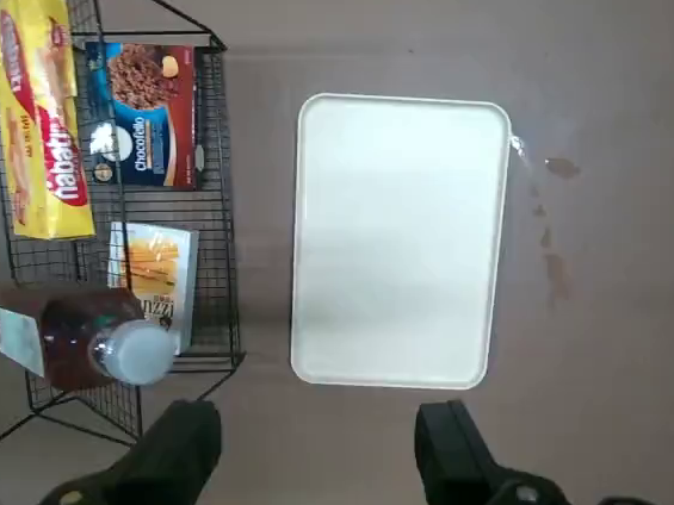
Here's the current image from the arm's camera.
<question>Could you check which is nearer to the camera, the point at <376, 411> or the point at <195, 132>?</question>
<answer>the point at <195, 132></answer>
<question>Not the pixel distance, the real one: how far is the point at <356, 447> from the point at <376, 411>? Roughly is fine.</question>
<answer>around 6 centimeters</answer>
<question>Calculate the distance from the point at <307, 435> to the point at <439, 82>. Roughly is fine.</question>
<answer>around 50 centimeters</answer>
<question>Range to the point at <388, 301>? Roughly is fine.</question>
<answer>around 61 centimeters</answer>
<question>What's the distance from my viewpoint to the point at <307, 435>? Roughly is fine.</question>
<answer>around 64 centimeters</answer>
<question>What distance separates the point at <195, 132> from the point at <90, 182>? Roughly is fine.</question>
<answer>around 17 centimeters</answer>
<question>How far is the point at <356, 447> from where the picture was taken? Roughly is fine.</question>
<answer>around 64 centimeters</answer>
